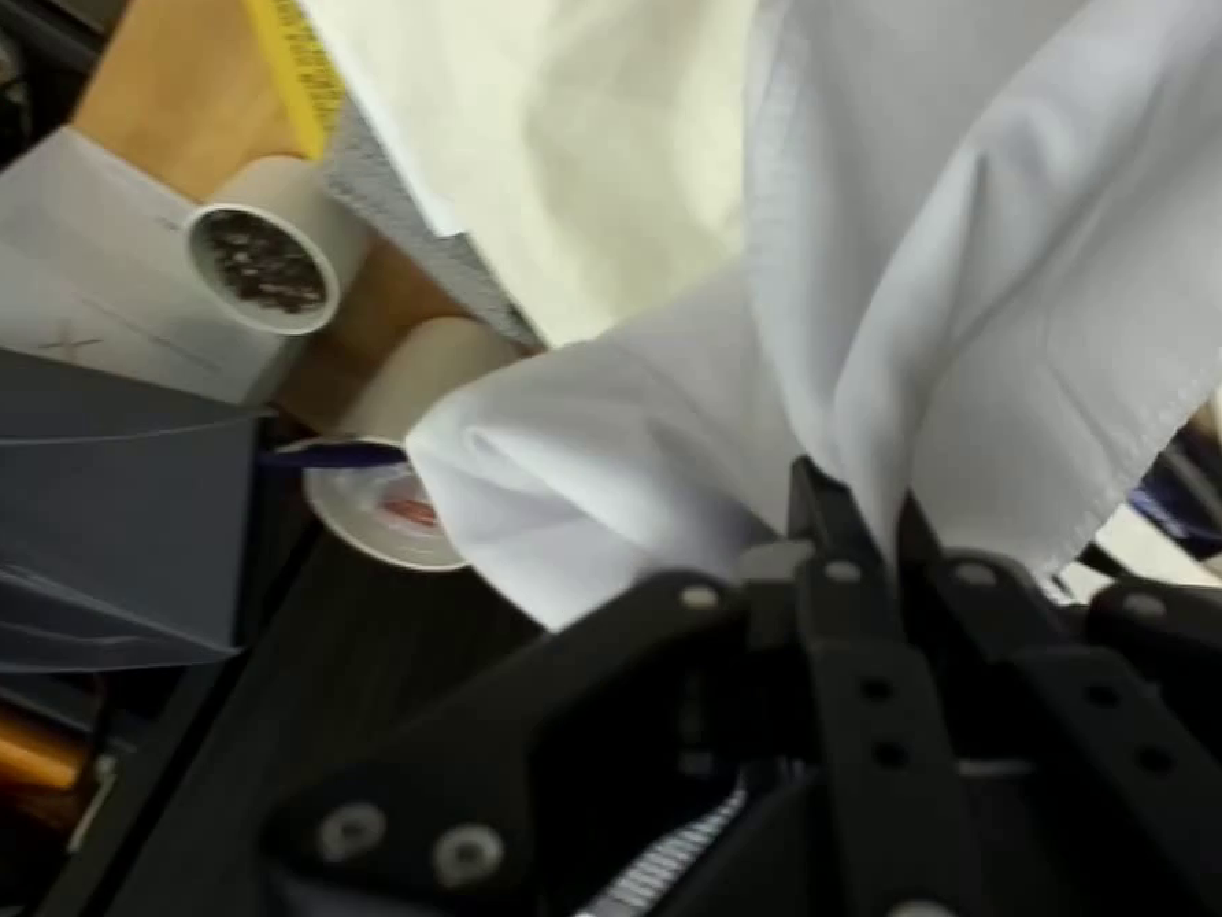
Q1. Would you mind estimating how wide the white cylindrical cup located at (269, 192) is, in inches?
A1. Close to 3.1 in.

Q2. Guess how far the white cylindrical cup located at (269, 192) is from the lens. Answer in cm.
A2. That's 47.7 cm.

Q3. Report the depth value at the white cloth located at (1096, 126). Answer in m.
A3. Approximately 0.157 m.

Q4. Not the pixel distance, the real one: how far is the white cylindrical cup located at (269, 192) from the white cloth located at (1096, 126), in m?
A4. It's about 0.416 m.

